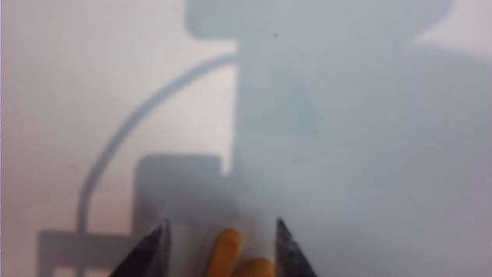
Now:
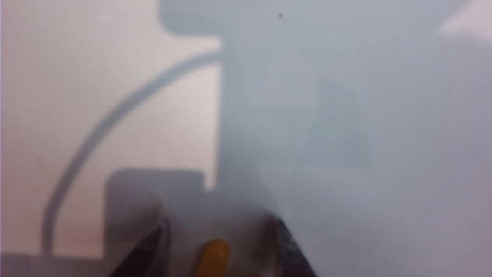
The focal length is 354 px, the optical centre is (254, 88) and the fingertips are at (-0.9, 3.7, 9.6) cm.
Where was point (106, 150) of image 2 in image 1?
[136, 138]
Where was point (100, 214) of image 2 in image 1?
[130, 195]
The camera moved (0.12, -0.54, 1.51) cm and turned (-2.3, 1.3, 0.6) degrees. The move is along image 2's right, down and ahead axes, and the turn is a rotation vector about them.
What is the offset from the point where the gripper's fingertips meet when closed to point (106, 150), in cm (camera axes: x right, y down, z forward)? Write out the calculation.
Match in image 1: (136, 138)
Lens distortion: small
With the camera's turn undone = (136, 138) rotated by (2.3, -1.3, -0.6) degrees = (128, 125)
Shift in y = 125 − 150 = -25 px
Pixels from centre = 125 − 88 = 37 px
Depth = (focal length × move down − pixels from centre × move ahead) / shift = (354 × (-0.54) − 37 × 1.51) / (-25) = (-191.16 − 55.87) / (-25) = -247.03 / (-25) = 9.9 cm
Right of the camera = (x − centre x) × depth / focal length = (106 − 254) × 9.9 / 354 = -4.1 cm
Down from the camera = (y − centre y) × depth / focal length = (150 − 88) × 9.9 / 354 = 1.7 cm
From the fingertips = (right, down, depth) − fingertips = (-4.1, 1.7, 9.9) − (-0.9, 3.7, 9.6) = (-3.2, -2.0, 0.3) cm
Between the fingers? maybe
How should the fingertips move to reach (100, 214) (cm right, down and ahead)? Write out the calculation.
Match in image 1: (130, 195)
Lens distortion: small
With the camera's turn undone = (130, 195) rotated by (2.3, -1.3, -0.6) degrees = (123, 182)
Shift in y = 182 − 214 = -32 px
Pixels from centre = 182 − 88 = 94 px
Depth = (focal length × move down − pixels from centre × move ahead) / shift = (354 × (-0.54) − 94 × 1.51) / (-32) = (-191.16 − 141.94) / (-32) = -333.1 / (-32) = 10.4 cm
Right of the camera = (x − centre x) × depth / focal length = (100 − 254) × 10.4 / 354 = -4.5 cm
Down from the camera = (y − centre y) × depth / focal length = (214 − 88) × 10.4 / 354 = 3.7 cm
From the fingertips = (right, down, depth) − fingertips = (-4.5, 3.7, 10.4) − (-0.9, 3.7, 9.6) = (-3.6, 0.0, 0.8) cm
Between the fingers? maybe
